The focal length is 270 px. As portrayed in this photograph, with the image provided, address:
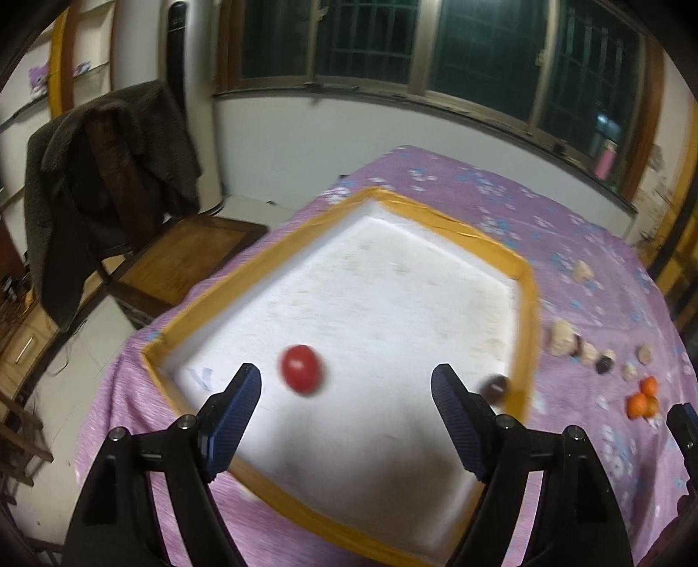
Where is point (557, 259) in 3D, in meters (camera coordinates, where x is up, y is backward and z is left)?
(0.060, -0.350, -0.357)

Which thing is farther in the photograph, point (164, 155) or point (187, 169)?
point (187, 169)

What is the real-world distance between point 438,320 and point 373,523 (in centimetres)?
17.4

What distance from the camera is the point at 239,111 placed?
4.410 ft

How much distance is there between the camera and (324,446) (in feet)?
0.49

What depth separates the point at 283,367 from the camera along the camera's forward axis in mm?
165

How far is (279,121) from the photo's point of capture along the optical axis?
1.32 m

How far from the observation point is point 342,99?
1.12 metres

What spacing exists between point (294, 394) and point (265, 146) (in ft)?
5.63

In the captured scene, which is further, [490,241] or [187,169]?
[187,169]

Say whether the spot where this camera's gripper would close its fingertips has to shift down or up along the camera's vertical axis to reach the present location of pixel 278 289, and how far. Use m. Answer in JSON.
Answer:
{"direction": "up", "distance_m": 0.039}

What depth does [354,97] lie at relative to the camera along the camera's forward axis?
109.8 cm

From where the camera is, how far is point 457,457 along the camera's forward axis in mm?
149

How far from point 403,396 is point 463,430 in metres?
0.11

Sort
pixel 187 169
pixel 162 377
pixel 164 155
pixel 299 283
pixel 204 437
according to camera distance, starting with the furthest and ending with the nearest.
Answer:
pixel 187 169, pixel 164 155, pixel 299 283, pixel 162 377, pixel 204 437

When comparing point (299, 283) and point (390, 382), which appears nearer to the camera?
point (390, 382)

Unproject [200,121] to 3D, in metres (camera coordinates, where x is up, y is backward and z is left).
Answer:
(1.053, -1.201, 0.880)

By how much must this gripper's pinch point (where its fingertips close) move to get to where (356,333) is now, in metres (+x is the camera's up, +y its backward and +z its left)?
(0.004, -0.081, -0.008)

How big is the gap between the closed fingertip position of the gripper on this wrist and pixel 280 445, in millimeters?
73

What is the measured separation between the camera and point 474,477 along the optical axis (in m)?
0.14

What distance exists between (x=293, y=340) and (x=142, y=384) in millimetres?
120

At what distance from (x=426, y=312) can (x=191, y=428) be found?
211 mm

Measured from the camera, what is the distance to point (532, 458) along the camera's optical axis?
2.17 inches

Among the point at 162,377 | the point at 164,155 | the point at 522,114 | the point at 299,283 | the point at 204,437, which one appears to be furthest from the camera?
the point at 522,114

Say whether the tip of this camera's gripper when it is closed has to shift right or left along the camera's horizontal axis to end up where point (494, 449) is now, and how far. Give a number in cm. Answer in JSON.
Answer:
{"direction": "right", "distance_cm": 4.4}

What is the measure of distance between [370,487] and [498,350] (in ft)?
0.54

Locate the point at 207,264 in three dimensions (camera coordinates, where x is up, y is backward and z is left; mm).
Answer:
(82, -648, 372)
